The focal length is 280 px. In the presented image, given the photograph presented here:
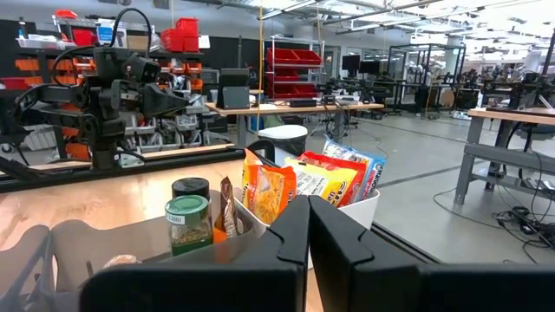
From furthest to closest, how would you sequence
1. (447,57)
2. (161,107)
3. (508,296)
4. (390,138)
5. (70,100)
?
(447,57)
(390,138)
(70,100)
(161,107)
(508,296)

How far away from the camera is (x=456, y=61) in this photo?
525.3cm

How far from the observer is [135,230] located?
390 millimetres

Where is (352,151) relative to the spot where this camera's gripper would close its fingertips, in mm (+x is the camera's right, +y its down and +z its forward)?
(100, -29, 312)

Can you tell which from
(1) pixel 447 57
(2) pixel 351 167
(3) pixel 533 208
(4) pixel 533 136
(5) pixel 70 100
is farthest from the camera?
(1) pixel 447 57

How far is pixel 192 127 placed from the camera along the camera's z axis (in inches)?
93.84

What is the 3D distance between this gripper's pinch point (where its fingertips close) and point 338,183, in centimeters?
26.9

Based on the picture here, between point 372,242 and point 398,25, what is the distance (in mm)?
6180

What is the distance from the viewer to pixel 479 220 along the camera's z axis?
2218 millimetres

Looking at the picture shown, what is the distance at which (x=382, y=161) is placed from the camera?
1.306 feet

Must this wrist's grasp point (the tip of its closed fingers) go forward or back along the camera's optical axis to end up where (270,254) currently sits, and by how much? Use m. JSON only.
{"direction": "back", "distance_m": 0.048}

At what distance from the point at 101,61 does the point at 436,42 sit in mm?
6165

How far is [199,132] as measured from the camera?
2.43 meters

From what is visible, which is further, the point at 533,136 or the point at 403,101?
the point at 403,101

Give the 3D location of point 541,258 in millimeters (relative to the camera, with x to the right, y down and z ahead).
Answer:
(1670, 638, 1767)

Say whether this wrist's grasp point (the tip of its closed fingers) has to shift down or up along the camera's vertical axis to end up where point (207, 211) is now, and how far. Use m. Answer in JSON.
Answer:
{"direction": "down", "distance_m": 0.038}

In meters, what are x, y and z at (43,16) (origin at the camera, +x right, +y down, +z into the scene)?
(-3.041, -1.843, 3.592)

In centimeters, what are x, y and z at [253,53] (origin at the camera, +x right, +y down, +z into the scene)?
(-36.2, -151.2, 402.4)

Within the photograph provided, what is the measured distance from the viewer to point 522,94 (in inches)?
84.30

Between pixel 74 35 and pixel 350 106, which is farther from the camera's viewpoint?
pixel 350 106

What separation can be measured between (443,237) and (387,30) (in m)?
4.64

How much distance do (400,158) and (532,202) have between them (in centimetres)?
153.4

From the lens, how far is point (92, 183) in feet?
1.89

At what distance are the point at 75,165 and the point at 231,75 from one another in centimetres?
185.4

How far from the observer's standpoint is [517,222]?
2182 mm

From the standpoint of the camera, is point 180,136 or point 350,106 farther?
point 350,106

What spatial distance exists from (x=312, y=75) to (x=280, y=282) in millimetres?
3906
